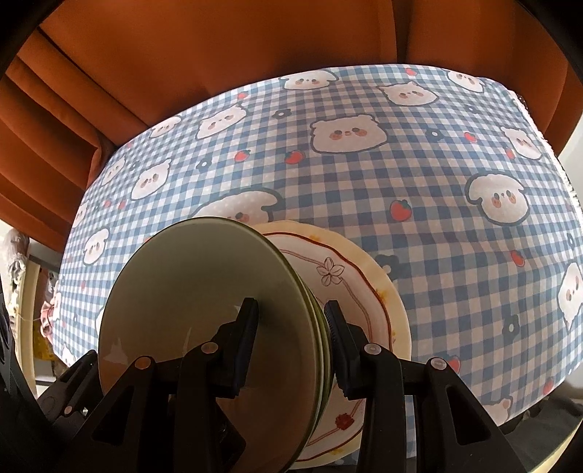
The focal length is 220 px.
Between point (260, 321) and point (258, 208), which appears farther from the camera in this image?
point (258, 208)

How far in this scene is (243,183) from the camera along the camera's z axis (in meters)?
0.26

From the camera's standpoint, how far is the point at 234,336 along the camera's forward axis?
8.3 cm

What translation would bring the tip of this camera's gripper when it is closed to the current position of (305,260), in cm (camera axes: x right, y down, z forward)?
(1.0, -2.9, 3.0)

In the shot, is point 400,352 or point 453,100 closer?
point 400,352

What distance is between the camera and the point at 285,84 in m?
0.34

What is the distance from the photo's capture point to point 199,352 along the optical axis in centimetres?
7.1

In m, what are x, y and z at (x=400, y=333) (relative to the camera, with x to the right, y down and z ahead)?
(0.072, 0.055, 0.125)

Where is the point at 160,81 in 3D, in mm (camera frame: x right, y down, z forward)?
(-271, -354, 313)

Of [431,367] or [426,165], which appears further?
[426,165]

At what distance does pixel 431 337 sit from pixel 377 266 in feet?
0.29

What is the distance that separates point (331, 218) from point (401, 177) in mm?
95

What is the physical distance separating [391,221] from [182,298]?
19.0 centimetres

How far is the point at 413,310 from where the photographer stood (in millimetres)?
169

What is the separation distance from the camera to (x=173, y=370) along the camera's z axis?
0.07 m

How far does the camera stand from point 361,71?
29.9 cm

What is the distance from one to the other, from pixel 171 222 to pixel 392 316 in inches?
11.02

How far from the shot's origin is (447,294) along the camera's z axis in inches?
6.43

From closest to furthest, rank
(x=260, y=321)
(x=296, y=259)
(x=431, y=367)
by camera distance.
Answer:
(x=431, y=367) < (x=260, y=321) < (x=296, y=259)

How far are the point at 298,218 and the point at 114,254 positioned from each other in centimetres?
30.8

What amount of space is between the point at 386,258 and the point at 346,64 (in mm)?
388

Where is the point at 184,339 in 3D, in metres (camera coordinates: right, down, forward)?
(-0.068, 0.058, 0.124)

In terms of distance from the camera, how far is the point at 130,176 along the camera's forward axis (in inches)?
14.32

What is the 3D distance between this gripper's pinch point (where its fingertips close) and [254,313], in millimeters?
34

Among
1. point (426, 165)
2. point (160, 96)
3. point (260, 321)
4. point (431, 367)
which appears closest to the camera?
point (431, 367)

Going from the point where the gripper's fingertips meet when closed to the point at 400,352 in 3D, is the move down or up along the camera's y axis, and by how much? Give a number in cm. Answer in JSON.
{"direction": "down", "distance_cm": 2.9}

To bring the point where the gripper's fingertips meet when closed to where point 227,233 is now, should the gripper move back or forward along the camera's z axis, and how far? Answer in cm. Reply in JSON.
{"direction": "back", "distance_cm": 3.8}
